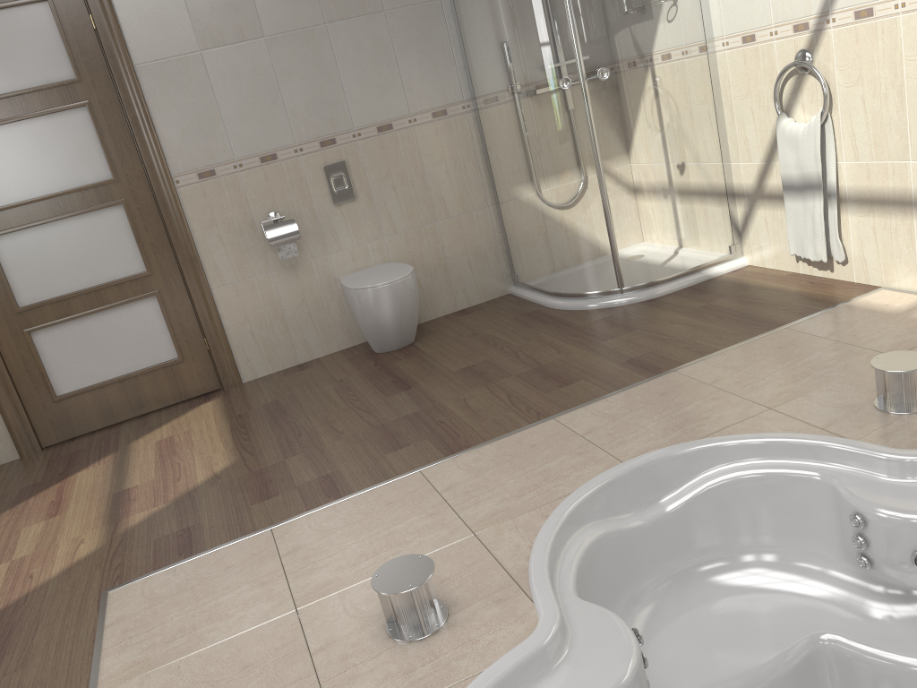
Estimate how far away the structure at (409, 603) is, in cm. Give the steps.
Opposite edges: (396, 557), (424, 637)
True span ≈ 19.6 cm
Span in pixels = √((424 − 396)² + (637 − 557)²) = 85 px
Focal length ≈ 790 px
Depth = focal length × true span ÷ span in pixels = 790 × 19.6 ÷ 85 = 182.2 cm
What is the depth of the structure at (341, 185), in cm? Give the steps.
Opposite edges: (334, 163), (345, 202)
True span ≈ 20.3 cm
Span in pixels = √((345 − 334)² + (202 − 163)²) = 41 px
Depth = focal length × true span ÷ span in pixels = 790 × 20.3 ÷ 41 = 391.1 cm
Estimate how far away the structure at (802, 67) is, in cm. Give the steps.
Opposite edges: (801, 49), (821, 125)
True span ≈ 31.4 cm
Span in pixels = √((821 − 801)² + (125 − 49)²) = 79 px
Depth = focal length × true span ÷ span in pixels = 790 × 31.4 ÷ 79 = 314.0 cm
